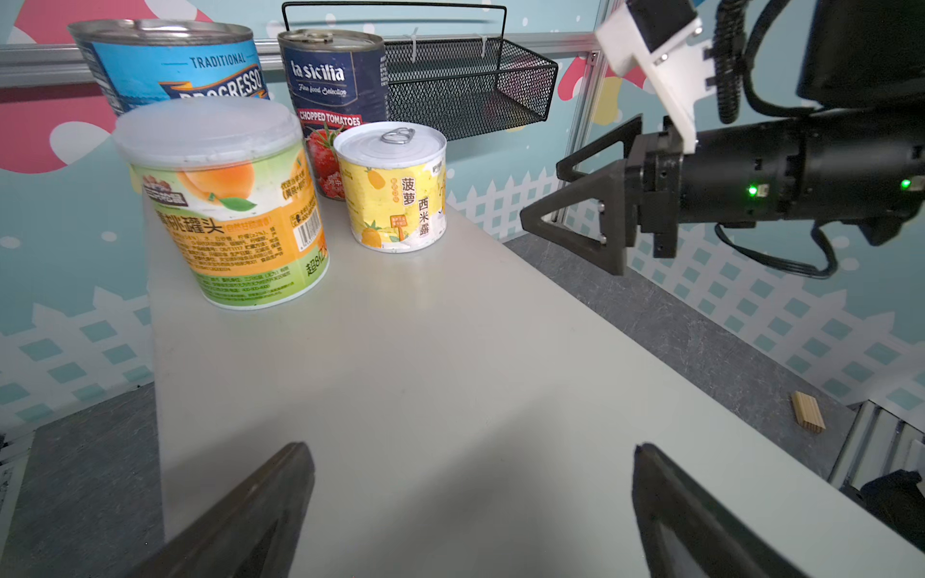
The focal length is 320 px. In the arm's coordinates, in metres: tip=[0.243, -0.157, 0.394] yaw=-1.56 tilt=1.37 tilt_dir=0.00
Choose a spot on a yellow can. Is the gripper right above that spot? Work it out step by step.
Yellow can: pixel (390, 155)
Where the gripper would land: (461, 515)
Gap right in the image ≈ -0.049 m
Gap up in the image ≈ 0.168 m
Image right, in the arm's axes = (cos(yaw), sin(yaw)) = (cos(-1.56), sin(-1.56)) = (0.011, -1.000)
Image up, in the arm's axes = (-sin(yaw), cos(yaw)) = (1.000, 0.011)
Move = gap right * image right + gap up * image up = -0.049 * (0.011, -1.000) + 0.168 * (1.000, 0.011) = (0.167, 0.051) m
New position = tip + move = (0.243, -0.157) + (0.167, 0.051) = (0.410, -0.106) m
Length of the move = sqrt(0.167^2 + 0.051^2) = 0.175 m
Lined up (within 0.02 m)? 0.175 >= 0.02, so no
